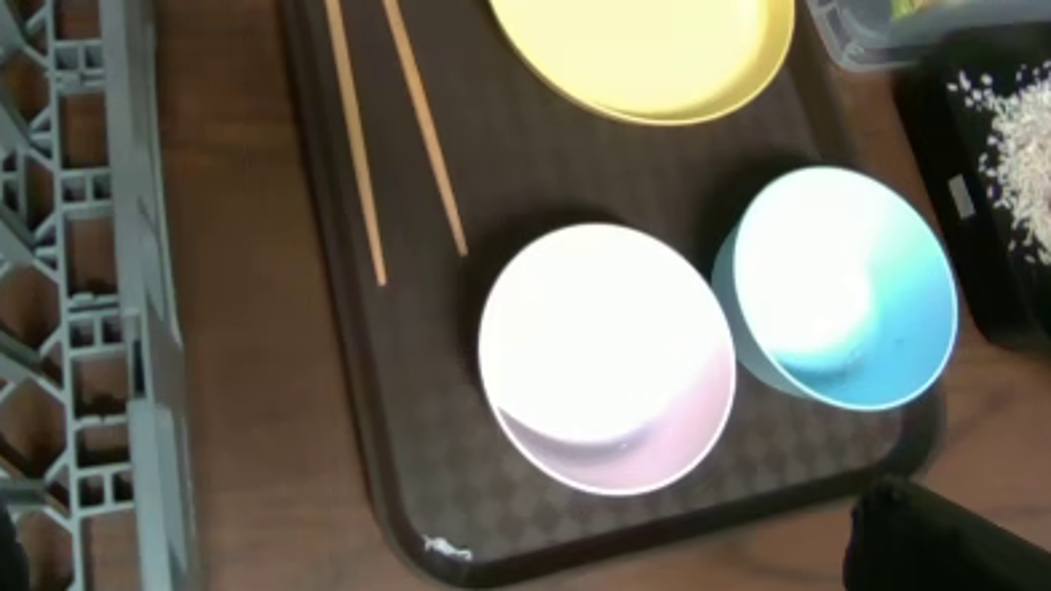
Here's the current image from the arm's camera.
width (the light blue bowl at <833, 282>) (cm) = 12.2
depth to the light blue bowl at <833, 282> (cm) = 45.8
